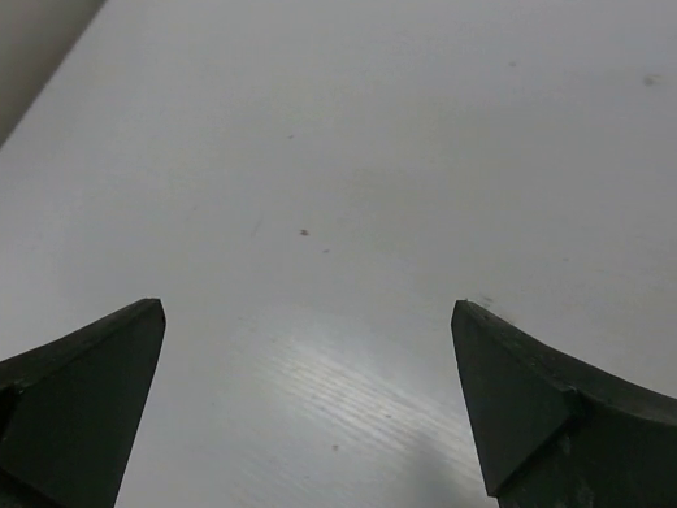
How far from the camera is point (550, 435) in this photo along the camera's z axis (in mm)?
88

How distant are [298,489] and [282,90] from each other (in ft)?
0.971

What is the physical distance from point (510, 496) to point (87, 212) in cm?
43.3

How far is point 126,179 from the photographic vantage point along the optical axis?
1.447 ft

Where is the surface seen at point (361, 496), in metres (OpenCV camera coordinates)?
(0.012, 0.128, 0.269)

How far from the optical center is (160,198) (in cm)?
41.6

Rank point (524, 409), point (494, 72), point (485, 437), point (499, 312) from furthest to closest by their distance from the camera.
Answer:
point (494, 72), point (499, 312), point (485, 437), point (524, 409)

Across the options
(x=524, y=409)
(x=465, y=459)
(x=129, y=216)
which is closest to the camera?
(x=524, y=409)

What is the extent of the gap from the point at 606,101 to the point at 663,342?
14.6 centimetres

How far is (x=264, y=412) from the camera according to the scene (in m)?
0.308

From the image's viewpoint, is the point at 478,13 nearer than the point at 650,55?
No

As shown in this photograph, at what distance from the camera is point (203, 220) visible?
38.9 centimetres

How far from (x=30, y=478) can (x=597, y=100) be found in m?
0.334

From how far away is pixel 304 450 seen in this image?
29.0 centimetres

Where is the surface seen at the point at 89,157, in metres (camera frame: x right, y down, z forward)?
(-0.237, -0.091, 0.474)

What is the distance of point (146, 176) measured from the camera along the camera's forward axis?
0.434 meters

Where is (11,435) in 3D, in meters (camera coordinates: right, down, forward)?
(-0.052, 0.029, 0.079)

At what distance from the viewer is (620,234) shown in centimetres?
27.4

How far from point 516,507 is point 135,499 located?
287mm

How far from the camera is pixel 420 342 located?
0.954 ft

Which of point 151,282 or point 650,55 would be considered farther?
point 151,282

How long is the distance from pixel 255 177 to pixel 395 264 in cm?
13.7

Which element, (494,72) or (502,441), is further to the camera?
(494,72)
